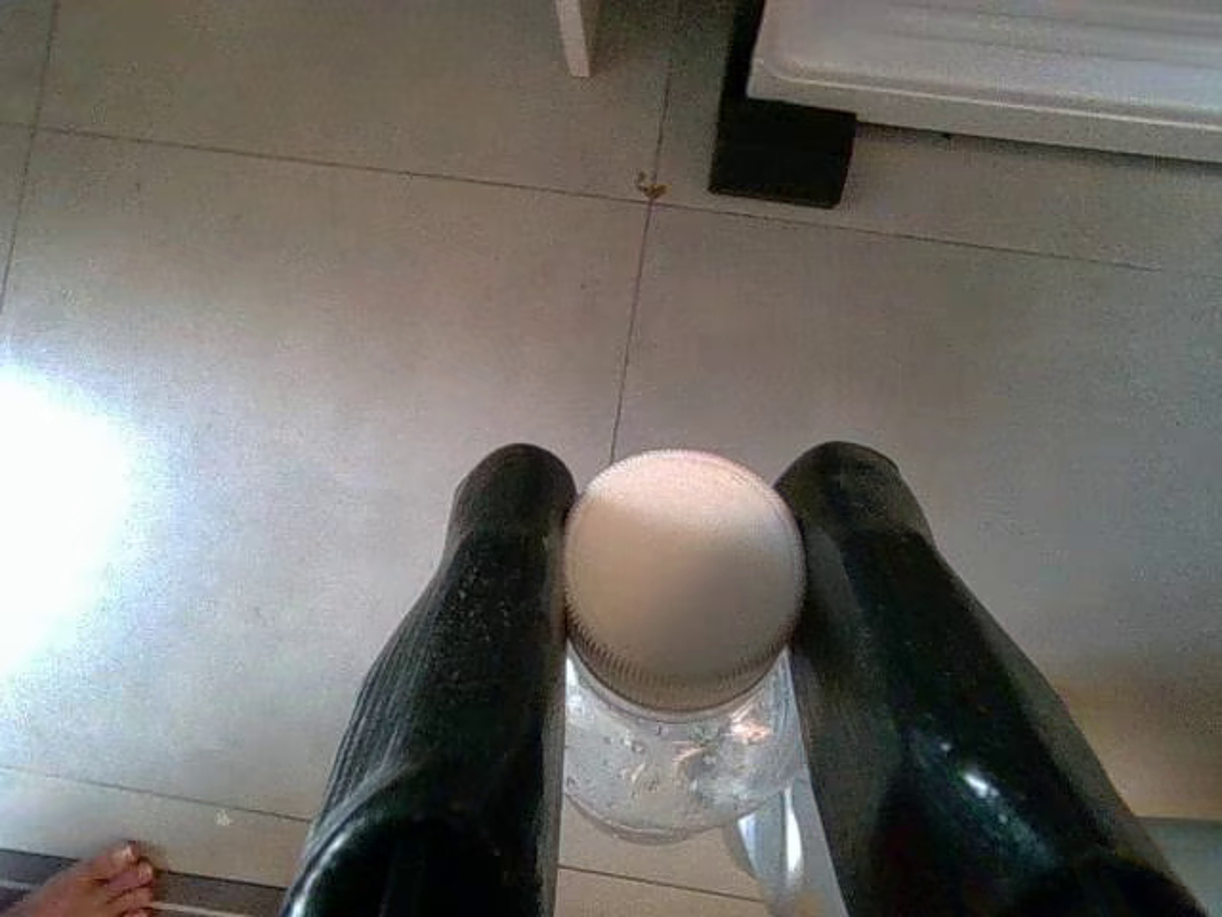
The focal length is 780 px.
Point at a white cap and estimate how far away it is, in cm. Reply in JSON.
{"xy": [684, 564], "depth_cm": 8.3}
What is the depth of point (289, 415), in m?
0.705
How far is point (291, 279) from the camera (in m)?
0.708
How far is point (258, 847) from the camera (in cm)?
69.2
